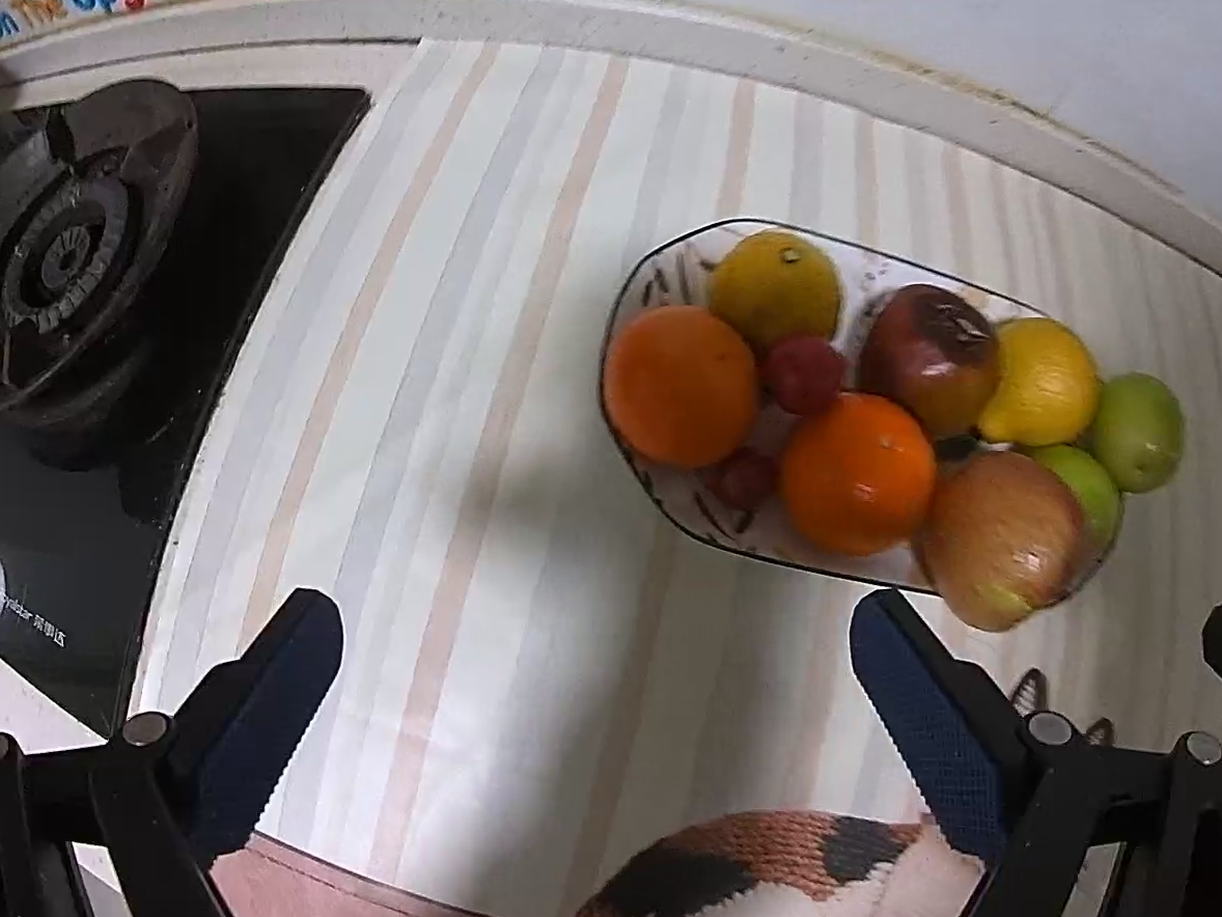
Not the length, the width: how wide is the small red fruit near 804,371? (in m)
0.031 meters
